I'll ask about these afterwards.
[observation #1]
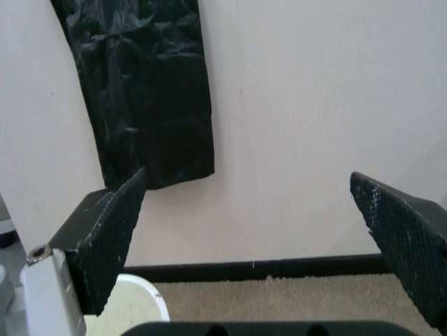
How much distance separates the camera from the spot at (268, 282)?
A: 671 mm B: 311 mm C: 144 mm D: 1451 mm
A: 671 mm

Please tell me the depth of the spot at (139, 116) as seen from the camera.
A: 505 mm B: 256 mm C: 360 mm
A: 505 mm

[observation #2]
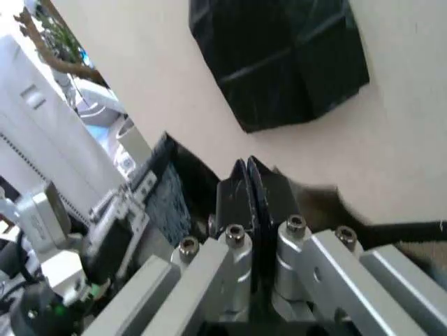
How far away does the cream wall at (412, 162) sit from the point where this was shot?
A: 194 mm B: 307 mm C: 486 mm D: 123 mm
C: 486 mm

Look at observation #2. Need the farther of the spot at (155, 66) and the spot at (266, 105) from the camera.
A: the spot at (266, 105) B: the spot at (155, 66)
B: the spot at (155, 66)

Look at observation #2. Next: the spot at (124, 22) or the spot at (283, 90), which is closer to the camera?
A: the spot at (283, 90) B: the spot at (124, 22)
A: the spot at (283, 90)

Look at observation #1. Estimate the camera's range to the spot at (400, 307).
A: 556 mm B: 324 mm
A: 556 mm

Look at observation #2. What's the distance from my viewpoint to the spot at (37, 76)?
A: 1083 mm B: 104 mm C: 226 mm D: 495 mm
A: 1083 mm

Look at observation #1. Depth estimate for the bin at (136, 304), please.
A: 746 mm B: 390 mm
B: 390 mm

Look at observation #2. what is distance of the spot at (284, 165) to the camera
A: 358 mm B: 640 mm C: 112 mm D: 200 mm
B: 640 mm

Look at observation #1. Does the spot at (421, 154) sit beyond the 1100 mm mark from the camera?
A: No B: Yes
A: No

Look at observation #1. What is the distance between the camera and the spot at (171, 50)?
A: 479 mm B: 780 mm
A: 479 mm

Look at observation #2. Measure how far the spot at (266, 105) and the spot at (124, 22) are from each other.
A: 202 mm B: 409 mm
B: 409 mm

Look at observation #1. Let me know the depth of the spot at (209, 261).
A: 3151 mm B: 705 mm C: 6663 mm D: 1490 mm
B: 705 mm

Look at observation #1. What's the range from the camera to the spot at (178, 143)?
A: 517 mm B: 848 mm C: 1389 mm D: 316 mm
A: 517 mm

